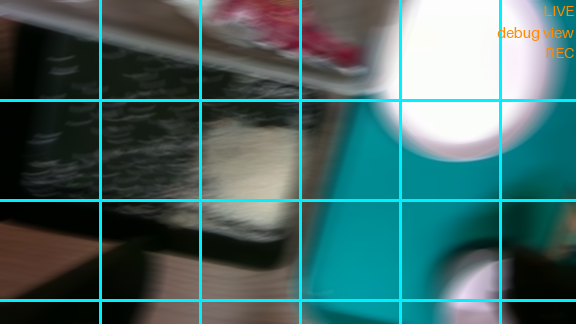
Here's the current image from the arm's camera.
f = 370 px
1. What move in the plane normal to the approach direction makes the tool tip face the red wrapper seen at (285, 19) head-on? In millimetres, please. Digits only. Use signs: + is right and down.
(-41, -15)
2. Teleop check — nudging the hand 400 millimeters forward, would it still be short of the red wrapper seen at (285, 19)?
Nope.
